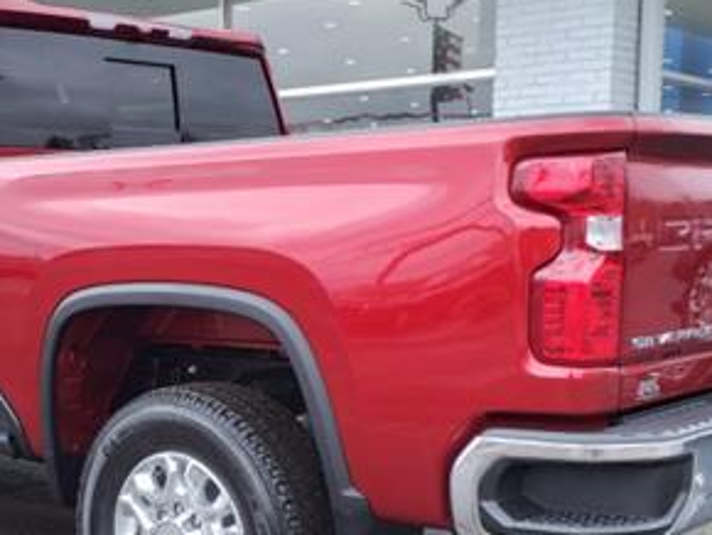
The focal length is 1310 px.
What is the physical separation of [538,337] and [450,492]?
0.43 m

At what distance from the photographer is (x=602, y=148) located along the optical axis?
3.05 meters

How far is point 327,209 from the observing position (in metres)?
3.30

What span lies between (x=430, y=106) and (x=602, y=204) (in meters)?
8.07

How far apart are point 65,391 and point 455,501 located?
148 centimetres

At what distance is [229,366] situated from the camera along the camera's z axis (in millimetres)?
4131

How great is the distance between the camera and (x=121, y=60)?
510 cm

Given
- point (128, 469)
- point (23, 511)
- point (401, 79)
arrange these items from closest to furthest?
point (128, 469)
point (23, 511)
point (401, 79)

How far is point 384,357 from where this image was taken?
323 centimetres

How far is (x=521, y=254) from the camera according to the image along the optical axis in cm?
302

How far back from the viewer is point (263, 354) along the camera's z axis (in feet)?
13.0

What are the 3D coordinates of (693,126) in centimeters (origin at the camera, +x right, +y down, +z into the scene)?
(79, -33, 327)

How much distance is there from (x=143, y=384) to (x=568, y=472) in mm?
1708

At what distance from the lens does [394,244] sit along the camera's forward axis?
319 cm

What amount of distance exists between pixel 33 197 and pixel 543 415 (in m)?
1.76

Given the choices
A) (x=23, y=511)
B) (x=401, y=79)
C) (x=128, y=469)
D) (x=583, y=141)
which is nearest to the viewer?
(x=583, y=141)

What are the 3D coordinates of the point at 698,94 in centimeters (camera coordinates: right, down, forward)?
(286, -144, 1168)

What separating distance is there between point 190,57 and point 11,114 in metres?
0.96

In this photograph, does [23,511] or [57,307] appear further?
[23,511]

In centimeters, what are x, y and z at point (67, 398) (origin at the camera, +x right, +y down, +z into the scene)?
(-91, 41, 404)

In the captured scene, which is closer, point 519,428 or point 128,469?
point 519,428

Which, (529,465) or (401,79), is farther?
(401,79)

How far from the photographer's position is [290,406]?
4.19 meters
